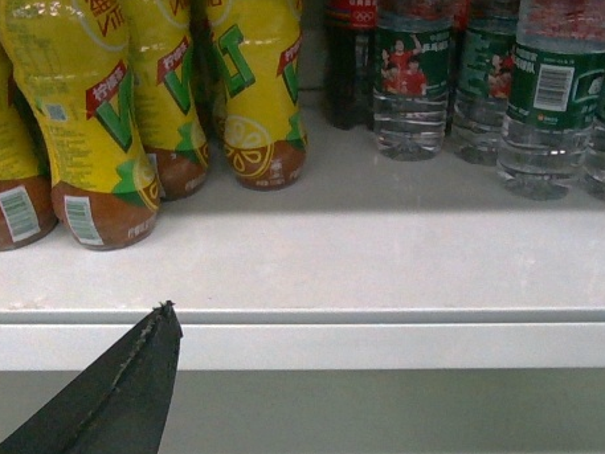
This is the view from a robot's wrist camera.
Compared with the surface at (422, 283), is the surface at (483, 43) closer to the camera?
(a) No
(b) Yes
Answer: (a)
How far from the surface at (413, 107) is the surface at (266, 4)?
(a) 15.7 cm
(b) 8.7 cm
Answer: (a)
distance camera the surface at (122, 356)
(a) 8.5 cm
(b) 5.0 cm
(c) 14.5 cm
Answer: (a)
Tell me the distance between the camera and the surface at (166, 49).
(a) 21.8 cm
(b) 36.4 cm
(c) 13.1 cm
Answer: (b)
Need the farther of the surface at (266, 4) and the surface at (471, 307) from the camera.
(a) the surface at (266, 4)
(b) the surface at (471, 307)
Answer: (a)
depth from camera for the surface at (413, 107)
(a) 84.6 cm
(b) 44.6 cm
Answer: (b)
